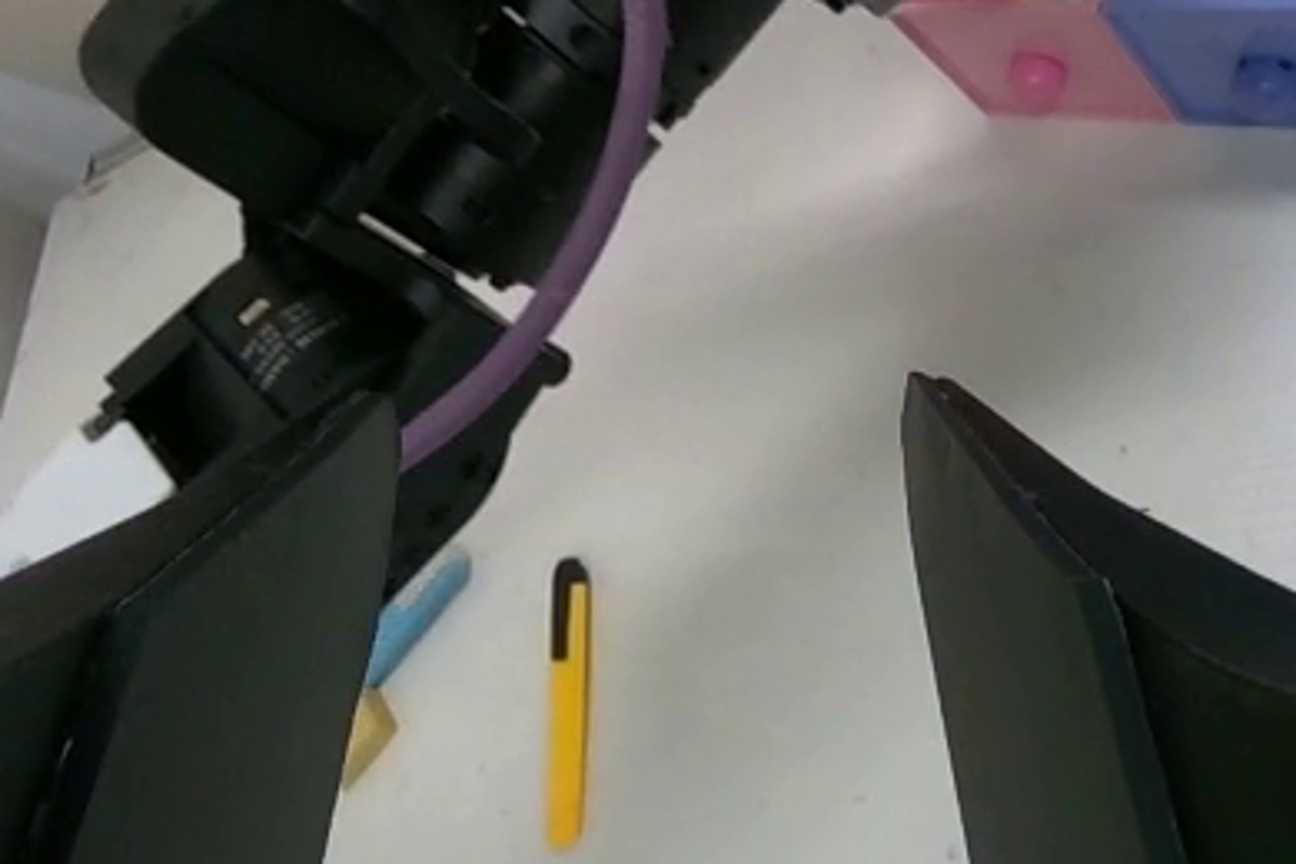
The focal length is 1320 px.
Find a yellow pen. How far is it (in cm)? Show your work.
Pixel: (573, 583)
Edges: (565, 849), (572, 560)
Apparent span = sqrt((572 - 565)^2 + (849 - 560)^2) = 289 px
Real span: about 10.1 cm
Distance from the camera = focal length * real span / apparent span = 1320 * 10.1 / 289 = 46.1 cm
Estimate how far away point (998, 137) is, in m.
0.473
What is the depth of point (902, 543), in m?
0.433
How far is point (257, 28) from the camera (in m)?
0.246
